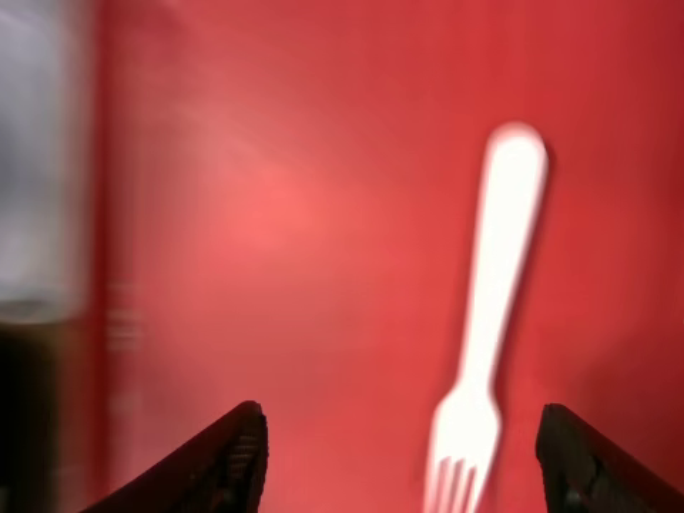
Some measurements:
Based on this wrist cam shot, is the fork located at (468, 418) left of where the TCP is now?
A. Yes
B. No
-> B.
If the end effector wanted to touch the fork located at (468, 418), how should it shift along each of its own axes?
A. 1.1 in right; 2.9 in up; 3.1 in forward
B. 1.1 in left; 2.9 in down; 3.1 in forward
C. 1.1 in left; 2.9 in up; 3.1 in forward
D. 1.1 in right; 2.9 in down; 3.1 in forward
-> D.
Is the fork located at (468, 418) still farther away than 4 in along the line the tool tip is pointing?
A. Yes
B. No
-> B.
